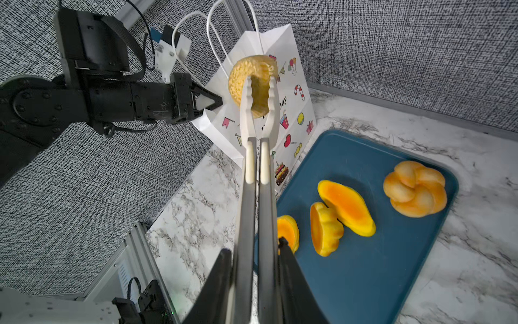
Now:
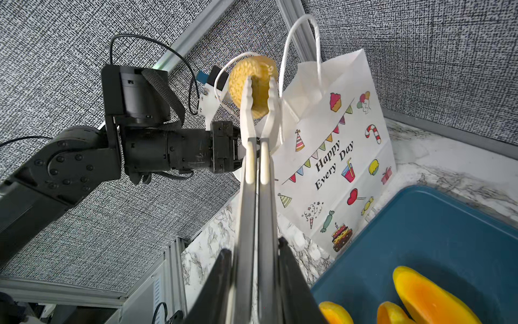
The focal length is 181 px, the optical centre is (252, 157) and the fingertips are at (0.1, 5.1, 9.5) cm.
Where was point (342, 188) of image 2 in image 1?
[280, 133]
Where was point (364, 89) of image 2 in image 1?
[292, 55]
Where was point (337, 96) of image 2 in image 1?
[274, 58]
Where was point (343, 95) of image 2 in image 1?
[278, 58]
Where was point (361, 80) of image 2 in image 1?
[290, 47]
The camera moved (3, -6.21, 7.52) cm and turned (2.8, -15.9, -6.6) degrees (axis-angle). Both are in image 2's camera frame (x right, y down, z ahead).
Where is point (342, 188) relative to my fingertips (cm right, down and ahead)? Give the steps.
Same point in image 1: (280, 133)
Lens distortion: small, but non-square pixels can throw off triangulation
Estimated depth ≈ 30.0 cm
Right of the camera ≈ 14.9 cm
Down from the camera ≈ 4.8 cm
Offset = (right, down, depth) - fingertips = (14.9, 4.8, 30.0) - (0.1, 5.1, 9.5) = (14.8, -0.3, 20.5) cm
Between the fingers? no
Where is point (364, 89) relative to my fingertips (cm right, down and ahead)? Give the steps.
Same point in image 1: (292, 55)
Lens distortion: small, but non-square pixels can throw off triangulation
Estimated depth ≈ 25.9 cm
Right of the camera ≈ 16.0 cm
Down from the camera ≈ -9.1 cm
Offset = (right, down, depth) - fingertips = (16.0, -9.1, 25.9) - (0.1, 5.1, 9.5) = (15.9, -14.2, 16.4) cm
Between the fingers? no
